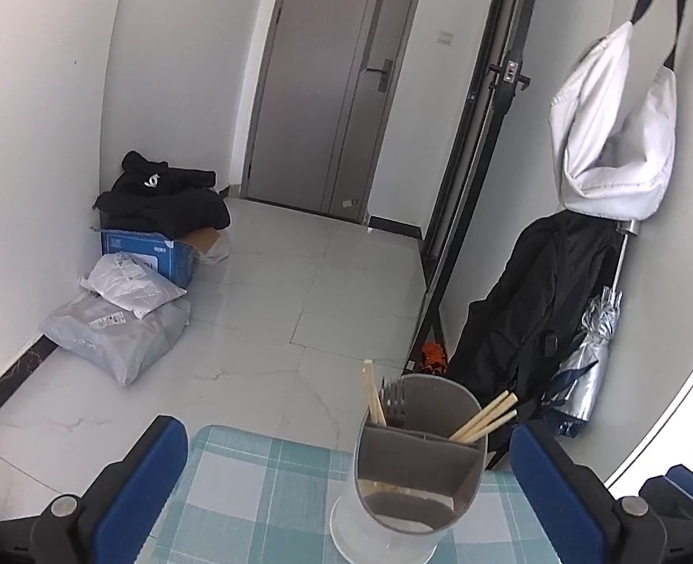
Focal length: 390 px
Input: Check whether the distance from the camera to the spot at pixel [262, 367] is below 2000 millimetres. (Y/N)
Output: Y.
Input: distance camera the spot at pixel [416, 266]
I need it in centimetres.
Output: Approximately 220.9 centimetres.
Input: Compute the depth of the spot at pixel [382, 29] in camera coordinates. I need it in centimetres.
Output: Approximately 205.3 centimetres.
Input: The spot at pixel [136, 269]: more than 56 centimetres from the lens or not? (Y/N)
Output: Y.
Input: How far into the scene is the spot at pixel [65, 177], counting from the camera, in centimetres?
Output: Approximately 90.2 centimetres.
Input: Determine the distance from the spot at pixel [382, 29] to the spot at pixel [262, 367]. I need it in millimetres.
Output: Approximately 2082 millimetres.
